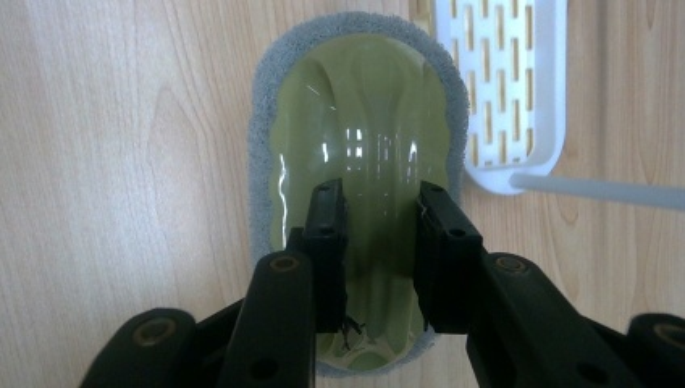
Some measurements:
what depth is the scrubbing brush at pixel (361, 128) at
I need it in mm.
94
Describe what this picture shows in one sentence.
A black robotic gripper is positioned over a green-handled scrubber with a grey sponge base on a light wooden surface, next to a white slotted tray.
What distance is the point at (420, 130) from the camera at in mm?
99
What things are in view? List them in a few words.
Gripper, green and grey scrubber, white slotted tray, pale rod, wooden surface
Please estimate how far the point at (420, 130) lies from the scrubbing brush at pixel (361, 128). I need it in mm.
18
Checking: how far is the point at (433, 372) from my camera right now in mm?
212
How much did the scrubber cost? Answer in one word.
Unknown
